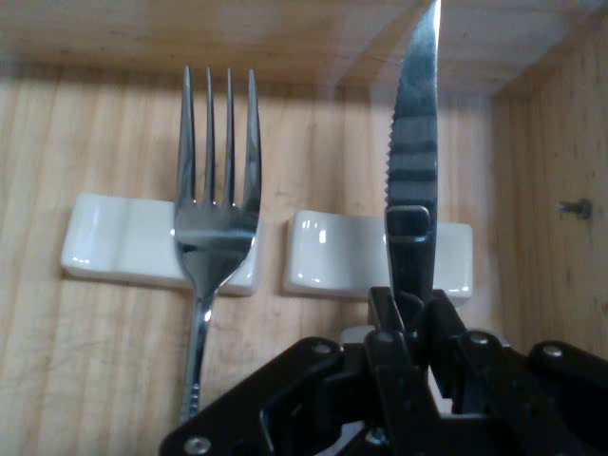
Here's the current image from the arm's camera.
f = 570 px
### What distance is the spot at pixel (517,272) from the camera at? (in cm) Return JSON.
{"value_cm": 24.2}

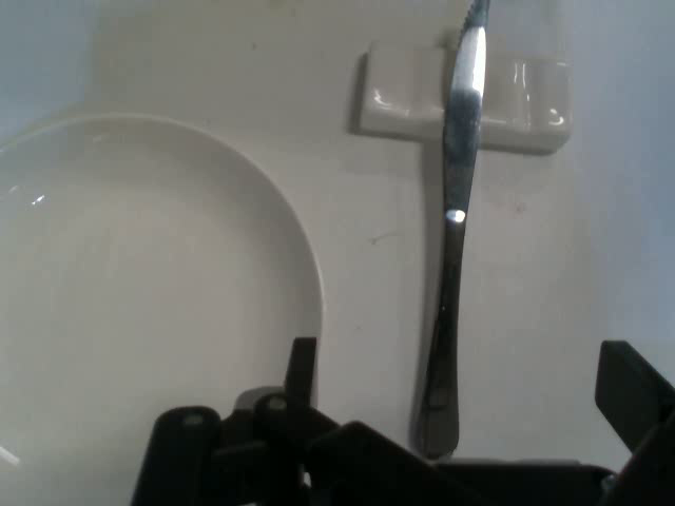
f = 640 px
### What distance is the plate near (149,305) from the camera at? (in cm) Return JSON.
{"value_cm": 29.5}

